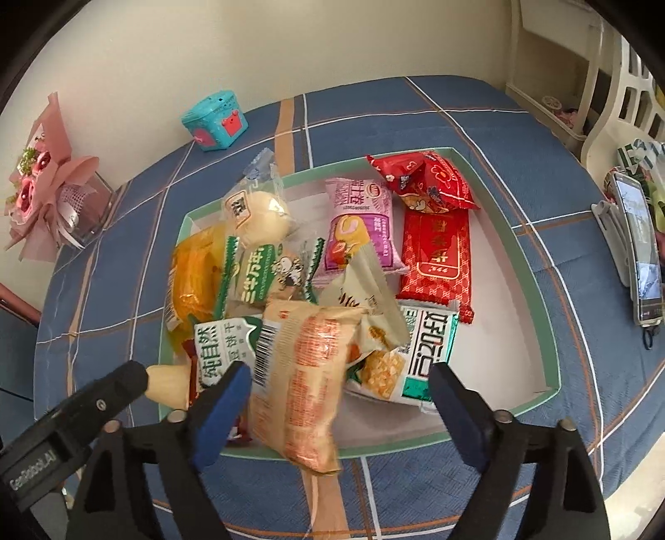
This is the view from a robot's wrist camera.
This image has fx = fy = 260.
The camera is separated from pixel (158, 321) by 8.9 inches.
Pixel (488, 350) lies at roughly 6.1 inches from the camera.
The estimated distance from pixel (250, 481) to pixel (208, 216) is 10.1 inches.
